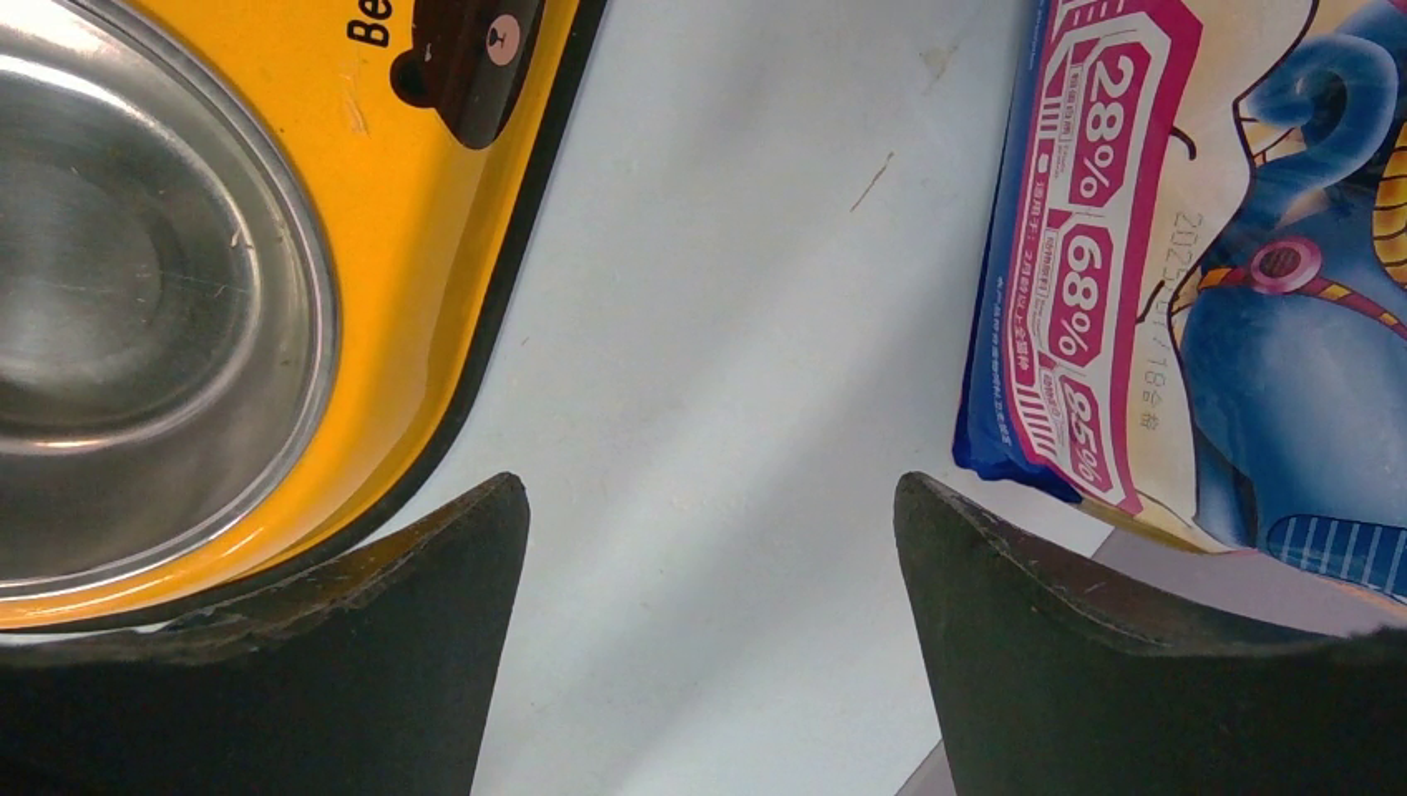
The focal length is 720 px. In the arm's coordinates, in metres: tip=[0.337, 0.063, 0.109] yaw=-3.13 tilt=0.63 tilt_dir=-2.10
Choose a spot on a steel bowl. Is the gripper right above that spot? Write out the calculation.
Steel bowl: at (168, 310)
Spot straight below the gripper: (600, 354)
Offset right in the image ≈ -0.117 m
Offset up in the image ≈ 0.028 m
Image right, in the arm's axes = (cos(yaw), sin(yaw)) = (cos(-3.13), sin(-3.13)) = (-1.000, -0.012)
Image up, in the arm's axes = (-sin(yaw), cos(yaw)) = (0.012, -1.000)
Move = offset right × image right + offset up × image up = -0.117 × (-1.000, -0.012) + 0.028 × (0.012, -1.000) = (0.117, -0.027) m
Goal = tip + move = (0.337, 0.063) + (0.117, -0.027) = (0.454, 0.036) m
Distance to move = √(0.117² + (-0.027)²) = 0.120 m
Lined up (within 0.02 m)? 0.120 ≥ 0.02, so no
